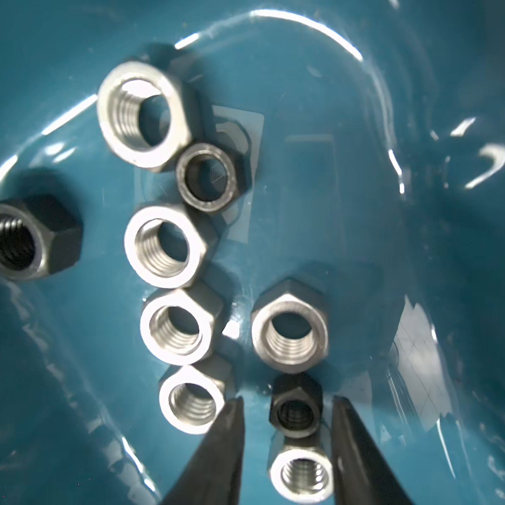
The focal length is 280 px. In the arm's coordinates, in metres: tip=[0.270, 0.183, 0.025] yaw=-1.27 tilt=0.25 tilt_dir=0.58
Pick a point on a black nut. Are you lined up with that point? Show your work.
Black nut: pixel (296, 411)
Going straight down, the gripper lands at: (291, 412)
Offset right in the picture ≈ 0.002 m
Offset up in the picture ≈ -0.002 m
Picture right, in the arm's axes = (cos(yaw), sin(yaw)) = (cos(-1.27), sin(-1.27)) = (0.296, -0.955)
Picture up, in the arm's axes = (-sin(yaw), cos(yaw)) = (0.955, 0.296)
Move = offset right × picture right + offset up × picture up = 0.002 × (0.296, -0.955) + (-0.002) × (0.955, 0.296) = (-0.001, -0.003) m
Target = tip + move = (0.270, 0.183) + (-0.001, -0.003) = (0.269, 0.180) m
Length of the move = √((-0.001)² + (-0.003)²) = 0.003 m
Lined up (within 0.02 m)? 0.003 < 0.02, so yes
